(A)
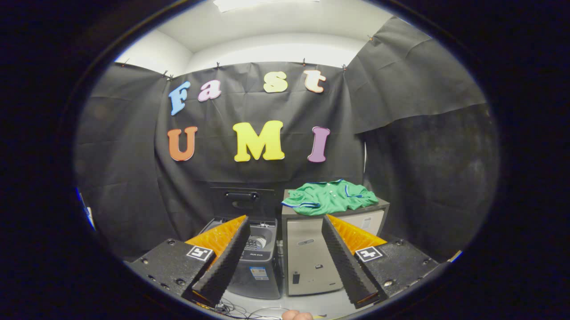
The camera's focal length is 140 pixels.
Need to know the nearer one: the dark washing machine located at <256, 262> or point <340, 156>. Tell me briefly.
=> The dark washing machine located at <256, 262> is the nearer one.
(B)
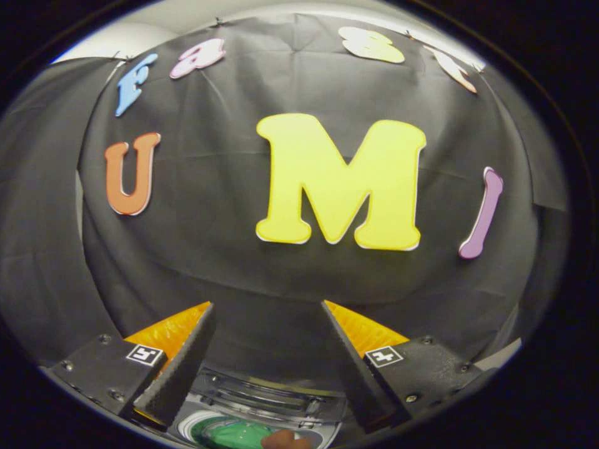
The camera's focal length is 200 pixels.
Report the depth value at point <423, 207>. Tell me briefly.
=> Point <423, 207> sits about 407 mm away.
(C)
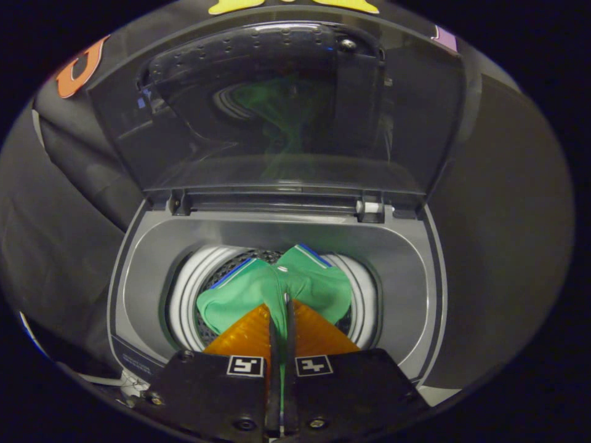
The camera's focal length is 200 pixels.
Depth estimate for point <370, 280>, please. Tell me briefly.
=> 231 mm from the camera.
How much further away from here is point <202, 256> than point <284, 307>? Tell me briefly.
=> Around 124 mm, I think.
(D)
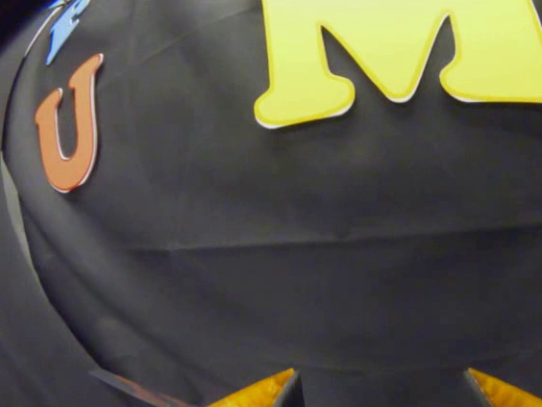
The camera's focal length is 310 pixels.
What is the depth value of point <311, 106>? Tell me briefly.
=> It's 349 mm away.
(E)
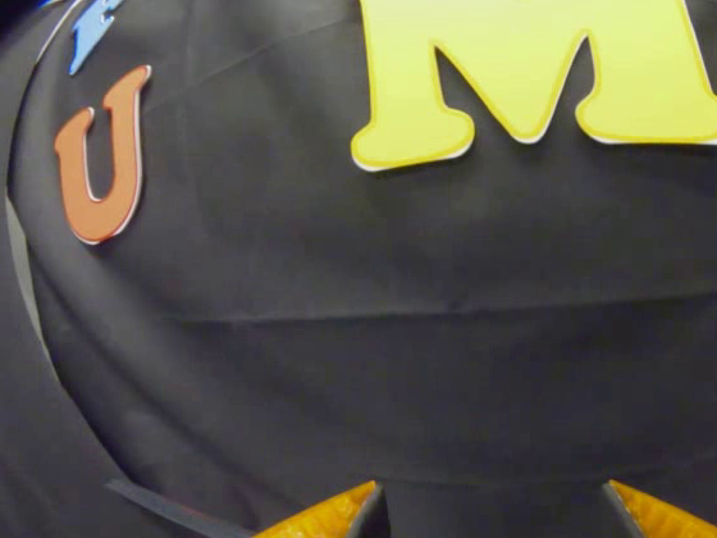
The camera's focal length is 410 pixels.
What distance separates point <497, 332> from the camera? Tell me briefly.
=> Somewhere near 398 mm.
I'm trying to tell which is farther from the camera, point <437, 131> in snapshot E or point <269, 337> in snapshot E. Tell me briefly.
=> Point <269, 337> in snapshot E is farther.
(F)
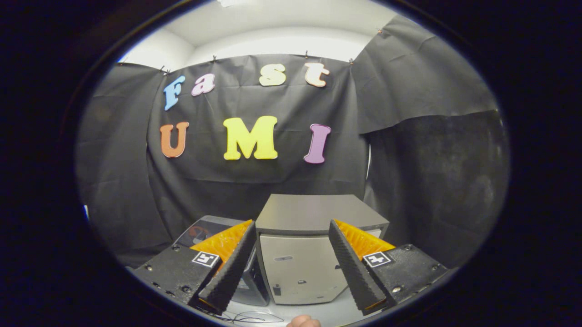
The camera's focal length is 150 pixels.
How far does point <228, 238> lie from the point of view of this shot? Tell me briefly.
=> 100 mm, roughly.
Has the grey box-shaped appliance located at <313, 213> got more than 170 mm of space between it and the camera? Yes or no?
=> yes
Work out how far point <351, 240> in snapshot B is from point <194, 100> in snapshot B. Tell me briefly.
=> Estimated: 567 mm.
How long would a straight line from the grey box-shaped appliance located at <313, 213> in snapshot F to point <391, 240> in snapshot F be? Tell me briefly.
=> Straight line: 588 mm.
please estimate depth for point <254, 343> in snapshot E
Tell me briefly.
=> About 535 mm.
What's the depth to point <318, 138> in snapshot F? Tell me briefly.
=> 733 mm from the camera.
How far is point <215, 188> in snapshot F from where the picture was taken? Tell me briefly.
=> About 699 mm from the camera.
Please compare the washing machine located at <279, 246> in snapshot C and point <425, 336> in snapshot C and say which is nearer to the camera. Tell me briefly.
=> Point <425, 336> in snapshot C is nearer the lens.
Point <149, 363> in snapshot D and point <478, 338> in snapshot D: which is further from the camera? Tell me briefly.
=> I'd go with point <149, 363> in snapshot D.
